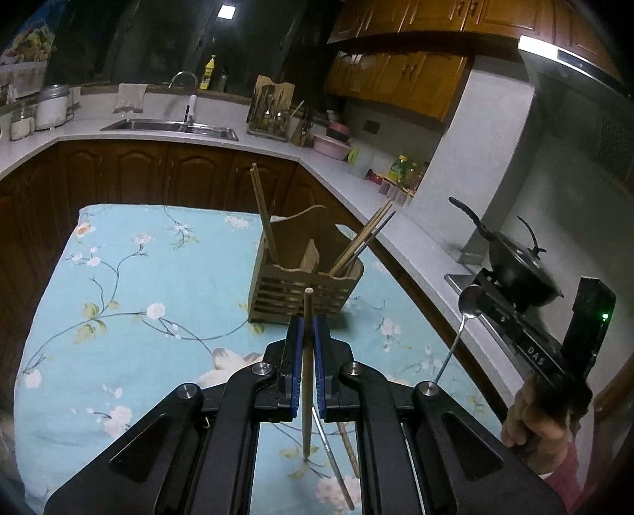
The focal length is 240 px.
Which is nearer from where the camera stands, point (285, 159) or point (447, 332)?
point (447, 332)

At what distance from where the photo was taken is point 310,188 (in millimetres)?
1186

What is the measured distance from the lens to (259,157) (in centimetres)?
122.9

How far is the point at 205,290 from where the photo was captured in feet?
1.279

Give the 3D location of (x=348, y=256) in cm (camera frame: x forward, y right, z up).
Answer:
(37.2, 6.7, 0.6)

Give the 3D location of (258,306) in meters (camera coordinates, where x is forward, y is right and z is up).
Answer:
(0.356, -0.069, -0.069)

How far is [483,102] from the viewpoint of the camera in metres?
0.620

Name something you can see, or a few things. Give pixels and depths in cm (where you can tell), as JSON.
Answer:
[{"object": "slatted wooden utensil holder", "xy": [305, 277], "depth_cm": 33.5}, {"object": "metal utensil", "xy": [332, 460], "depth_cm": 22.5}, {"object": "black wok", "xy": [519, 265]}, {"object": "floral blue cloth", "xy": [130, 301], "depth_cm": 30.7}, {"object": "wooden chopstick", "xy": [350, 449], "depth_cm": 24.2}, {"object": "metal spoon", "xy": [469, 302], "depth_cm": 21.7}]

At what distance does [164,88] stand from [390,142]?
5.203 ft

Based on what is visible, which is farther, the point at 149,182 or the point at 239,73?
the point at 239,73

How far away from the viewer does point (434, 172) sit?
0.892m

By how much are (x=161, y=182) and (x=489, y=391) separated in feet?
5.117

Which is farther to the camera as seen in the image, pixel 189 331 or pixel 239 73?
pixel 239 73

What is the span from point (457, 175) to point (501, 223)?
30.6 centimetres

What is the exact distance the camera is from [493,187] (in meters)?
0.652

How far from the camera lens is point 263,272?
0.319 m

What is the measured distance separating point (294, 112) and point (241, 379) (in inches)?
67.95

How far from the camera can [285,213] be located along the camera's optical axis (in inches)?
57.21
